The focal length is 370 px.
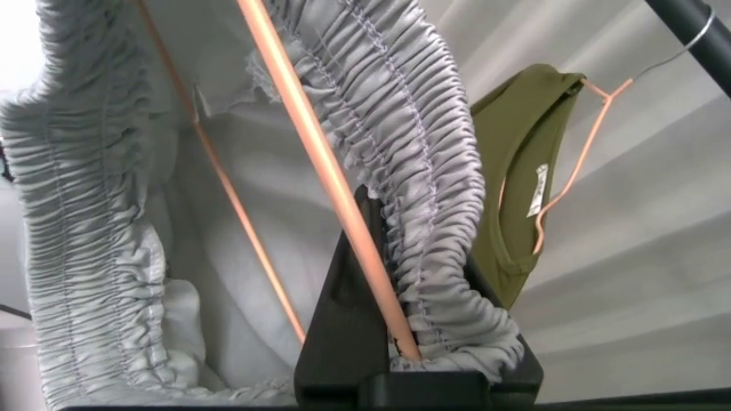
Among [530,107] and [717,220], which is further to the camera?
[717,220]

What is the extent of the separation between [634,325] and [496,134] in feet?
2.346

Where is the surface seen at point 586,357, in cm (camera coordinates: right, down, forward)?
(60.2, 40.9, 98.3)

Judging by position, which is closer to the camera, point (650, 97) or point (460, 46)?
point (650, 97)

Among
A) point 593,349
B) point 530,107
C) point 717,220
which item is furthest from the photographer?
point 593,349

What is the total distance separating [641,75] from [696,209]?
306 millimetres

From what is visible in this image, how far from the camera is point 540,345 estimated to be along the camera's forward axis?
106.1 cm

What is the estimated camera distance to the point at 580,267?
92.9cm

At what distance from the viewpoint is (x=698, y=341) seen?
78.3cm

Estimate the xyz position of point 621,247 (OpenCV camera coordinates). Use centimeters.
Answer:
(60.2, 9.6, 84.9)

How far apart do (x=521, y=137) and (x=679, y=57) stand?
60.1 cm

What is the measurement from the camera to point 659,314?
0.825 metres

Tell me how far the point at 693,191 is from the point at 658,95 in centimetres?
21.5

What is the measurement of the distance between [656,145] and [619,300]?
37.4 cm

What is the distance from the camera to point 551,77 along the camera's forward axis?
470 mm

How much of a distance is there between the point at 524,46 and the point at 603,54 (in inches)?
8.71

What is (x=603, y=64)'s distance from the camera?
850mm

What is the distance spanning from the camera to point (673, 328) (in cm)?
81.0

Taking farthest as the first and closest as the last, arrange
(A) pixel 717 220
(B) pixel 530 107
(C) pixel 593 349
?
(C) pixel 593 349 > (A) pixel 717 220 > (B) pixel 530 107

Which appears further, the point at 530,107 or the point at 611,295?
the point at 611,295

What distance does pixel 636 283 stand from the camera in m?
0.849

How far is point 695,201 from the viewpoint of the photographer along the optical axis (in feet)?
2.423

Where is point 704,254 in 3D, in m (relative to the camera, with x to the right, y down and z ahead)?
(0.701, 0.099, 0.747)
